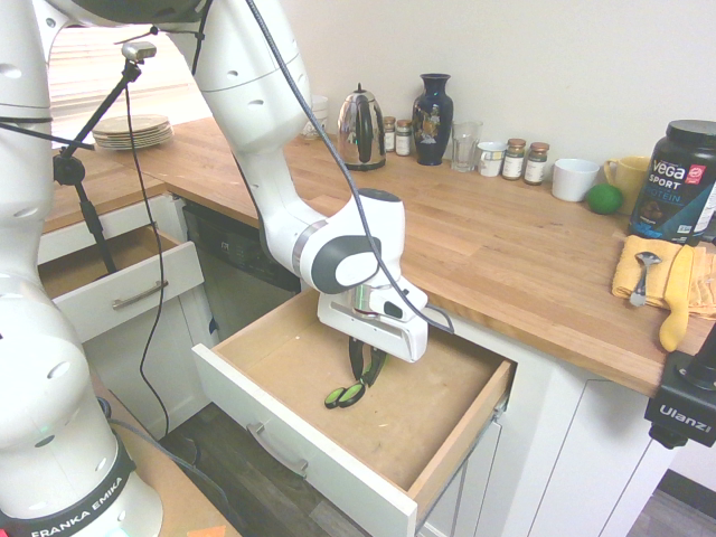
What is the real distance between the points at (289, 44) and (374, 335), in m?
0.443
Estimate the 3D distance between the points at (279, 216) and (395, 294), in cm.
20.7
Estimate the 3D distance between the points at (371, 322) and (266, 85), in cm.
40.6
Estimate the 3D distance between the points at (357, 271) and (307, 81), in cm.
24.3
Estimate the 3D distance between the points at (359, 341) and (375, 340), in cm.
4.2
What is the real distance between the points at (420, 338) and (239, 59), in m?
0.447
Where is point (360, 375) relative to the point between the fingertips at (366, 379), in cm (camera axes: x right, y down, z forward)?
-1.0, -0.9, -0.3
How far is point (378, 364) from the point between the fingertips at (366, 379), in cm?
5.6
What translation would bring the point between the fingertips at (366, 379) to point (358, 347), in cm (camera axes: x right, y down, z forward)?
-1.4, -6.5, -3.5
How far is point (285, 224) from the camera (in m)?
0.606
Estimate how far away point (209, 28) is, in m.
0.361
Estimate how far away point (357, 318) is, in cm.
70.6
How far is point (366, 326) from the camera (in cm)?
70.0
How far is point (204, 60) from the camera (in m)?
0.383
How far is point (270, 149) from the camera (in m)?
0.459
